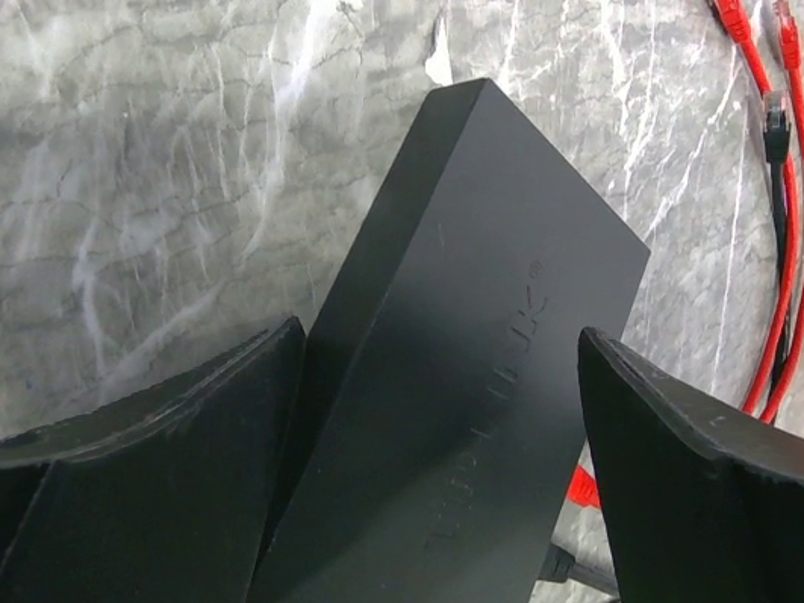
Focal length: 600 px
**In the camera view, which side of the red plug near x=582, y=491, right or left, faces away from the gripper?**
right

**Suppose a robot drags the red plug near x=582, y=491 a little to the right. Relative to the image, is that toward the centre or away from the centre?**
away from the centre

